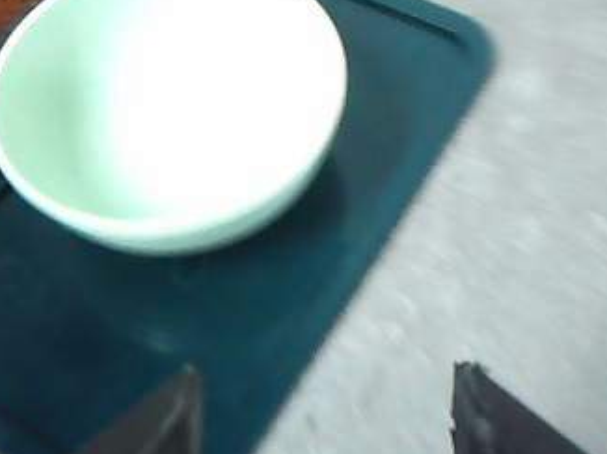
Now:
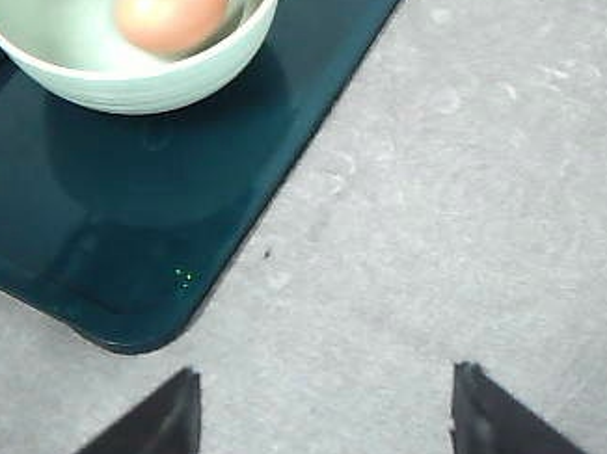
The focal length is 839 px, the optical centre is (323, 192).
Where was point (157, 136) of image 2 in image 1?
[189, 269]
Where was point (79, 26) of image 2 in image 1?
[106, 137]
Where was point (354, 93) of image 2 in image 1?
[416, 220]
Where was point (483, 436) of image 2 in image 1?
on the gripper
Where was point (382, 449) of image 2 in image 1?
out of view
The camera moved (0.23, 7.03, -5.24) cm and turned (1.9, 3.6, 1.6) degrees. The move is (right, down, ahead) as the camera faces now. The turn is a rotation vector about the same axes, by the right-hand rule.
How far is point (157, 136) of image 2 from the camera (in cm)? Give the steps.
Same point in image 1: (189, 269)
Lens distortion: small
Without the rotation = (189, 269) rotated by (-1.9, -3.6, -1.6) degrees = (136, 303)
Disparity in y = 303 - 136 = 167 px
Pixels from centre = 303 - 192 = 111 px
Depth = (focal length * move down - pixels from centre * move ahead) / disparity = (839 * 7.03 - 111 * (-5.24)) / 167 = (5898.17 - (-581.64)) / 167 = 6479.81 / 167 = 38.8 cm
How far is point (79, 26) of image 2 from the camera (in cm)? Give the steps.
Same point in image 1: (106, 137)
Lens distortion: small
Without the rotation = (106, 137) rotated by (-1.9, -3.6, -1.6) degrees = (48, 171)
Disparity in y = 171 - 26 = 145 px
Pixels from centre = 171 - 192 = -21 px
Depth = (focal length * move down - pixels from centre * move ahead) / disparity = (839 * 7.03 - (-21) * (-5.24)) / 145 = (5898.17 - 110.04) / 145 = 5788.13 / 145 = 39.9 cm
